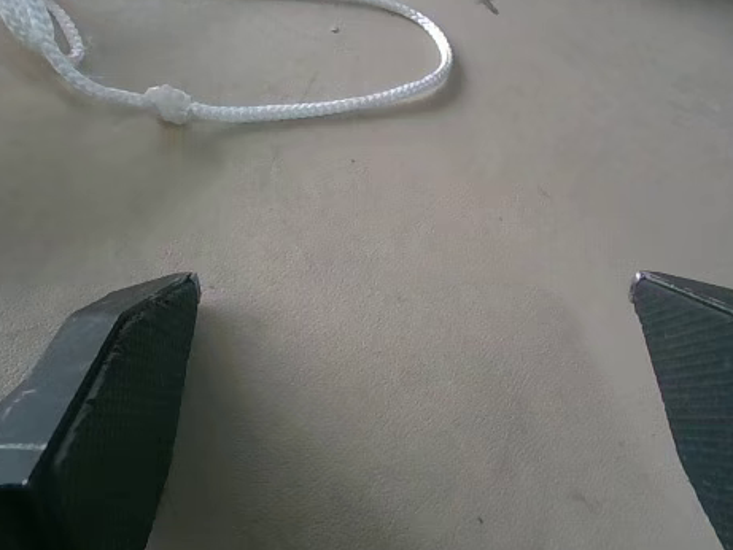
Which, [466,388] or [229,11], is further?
[229,11]

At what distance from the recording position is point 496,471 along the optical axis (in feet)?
0.33

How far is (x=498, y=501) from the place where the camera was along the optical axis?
0.10m

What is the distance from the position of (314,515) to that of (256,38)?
112mm

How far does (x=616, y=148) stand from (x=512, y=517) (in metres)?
0.10

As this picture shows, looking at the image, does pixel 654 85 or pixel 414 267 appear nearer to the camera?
pixel 414 267

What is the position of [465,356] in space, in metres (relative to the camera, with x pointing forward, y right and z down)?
(0.111, 0.017, 0.014)

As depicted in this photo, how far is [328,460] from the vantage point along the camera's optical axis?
3.76 inches

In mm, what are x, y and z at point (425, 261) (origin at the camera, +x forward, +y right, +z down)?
(123, 11, -3)

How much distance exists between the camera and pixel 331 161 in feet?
0.44

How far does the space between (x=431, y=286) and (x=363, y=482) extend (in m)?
0.04

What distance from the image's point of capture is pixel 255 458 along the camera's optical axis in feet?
0.30

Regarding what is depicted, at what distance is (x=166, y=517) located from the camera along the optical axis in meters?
0.09

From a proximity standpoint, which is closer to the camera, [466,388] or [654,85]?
[466,388]

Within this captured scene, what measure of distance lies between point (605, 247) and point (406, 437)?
65 millimetres

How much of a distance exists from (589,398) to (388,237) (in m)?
0.05

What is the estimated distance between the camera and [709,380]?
0.08 meters

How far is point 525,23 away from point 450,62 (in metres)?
0.04

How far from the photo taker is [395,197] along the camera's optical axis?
0.430 ft

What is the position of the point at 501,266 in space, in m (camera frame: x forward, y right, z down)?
(0.126, 0.027, -0.002)

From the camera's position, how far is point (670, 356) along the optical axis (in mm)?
91
